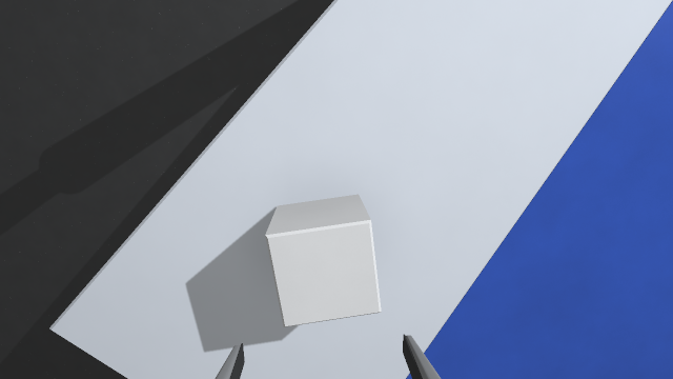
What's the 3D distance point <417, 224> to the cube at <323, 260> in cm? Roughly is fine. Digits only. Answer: 9
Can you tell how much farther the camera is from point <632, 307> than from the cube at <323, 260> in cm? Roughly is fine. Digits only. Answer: 8
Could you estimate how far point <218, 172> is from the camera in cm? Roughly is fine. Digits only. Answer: 21
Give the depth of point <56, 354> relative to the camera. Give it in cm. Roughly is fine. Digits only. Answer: 119
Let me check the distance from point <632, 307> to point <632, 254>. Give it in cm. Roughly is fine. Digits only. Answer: 5
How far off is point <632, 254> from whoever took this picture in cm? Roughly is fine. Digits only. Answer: 24
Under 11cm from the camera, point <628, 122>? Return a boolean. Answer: False
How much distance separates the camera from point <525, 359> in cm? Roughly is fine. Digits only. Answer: 26
